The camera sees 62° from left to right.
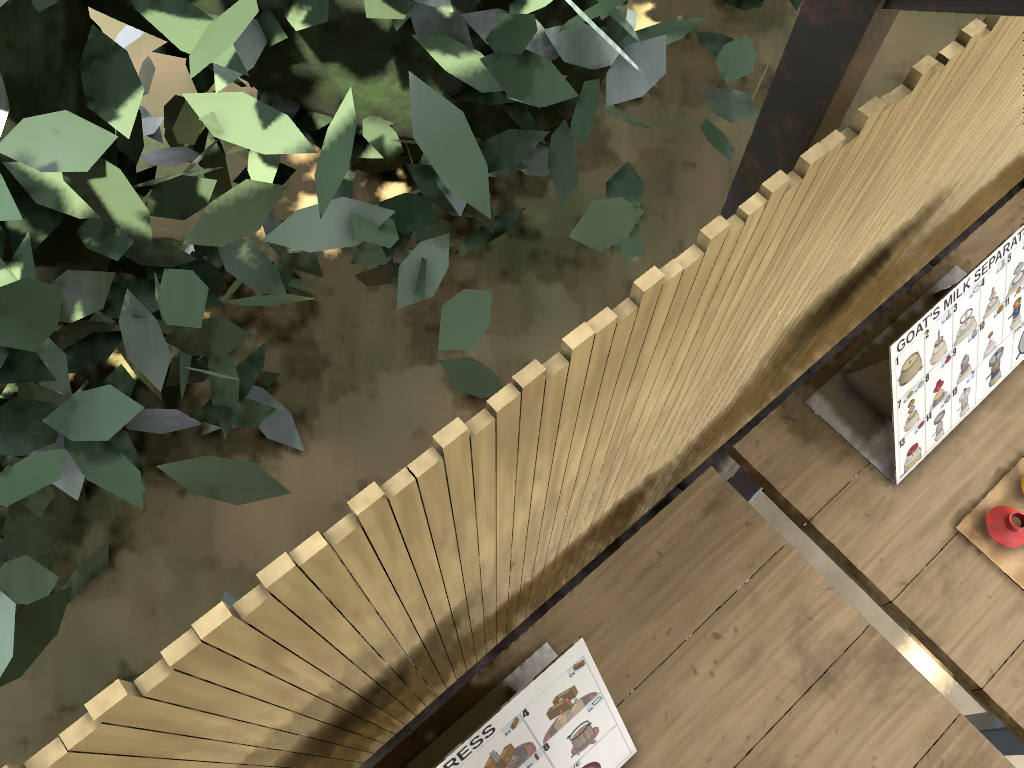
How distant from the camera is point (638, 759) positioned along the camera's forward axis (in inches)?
46.80

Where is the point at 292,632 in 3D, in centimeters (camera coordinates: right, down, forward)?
(-17.4, 19.7, 67.4)

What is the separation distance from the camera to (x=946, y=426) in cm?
138.5

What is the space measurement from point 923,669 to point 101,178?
200.4 centimetres

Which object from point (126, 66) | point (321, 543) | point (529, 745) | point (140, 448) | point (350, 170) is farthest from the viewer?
point (350, 170)

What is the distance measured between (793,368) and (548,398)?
1.180m

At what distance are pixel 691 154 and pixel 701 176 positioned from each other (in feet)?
0.291

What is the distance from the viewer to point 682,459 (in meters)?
1.570

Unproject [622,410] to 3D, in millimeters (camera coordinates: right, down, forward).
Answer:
(119, 29, 915)

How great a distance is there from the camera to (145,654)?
6.541 feet

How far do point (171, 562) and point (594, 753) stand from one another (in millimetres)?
1350

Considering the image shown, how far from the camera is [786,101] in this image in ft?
2.546

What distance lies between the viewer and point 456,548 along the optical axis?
2.790 ft

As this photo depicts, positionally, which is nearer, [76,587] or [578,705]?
[578,705]

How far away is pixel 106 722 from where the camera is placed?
539 millimetres

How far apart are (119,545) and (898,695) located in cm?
176.2

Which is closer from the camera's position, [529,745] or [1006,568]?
[529,745]

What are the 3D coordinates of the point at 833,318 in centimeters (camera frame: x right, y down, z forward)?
(60.2, -12.3, 159.2)

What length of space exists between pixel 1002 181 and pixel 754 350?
42.18 inches

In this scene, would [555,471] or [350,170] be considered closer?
[555,471]

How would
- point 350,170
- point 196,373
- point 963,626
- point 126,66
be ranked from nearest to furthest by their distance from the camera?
point 963,626 < point 126,66 < point 196,373 < point 350,170

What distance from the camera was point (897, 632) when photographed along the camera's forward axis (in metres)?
2.032

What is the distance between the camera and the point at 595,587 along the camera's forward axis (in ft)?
4.231
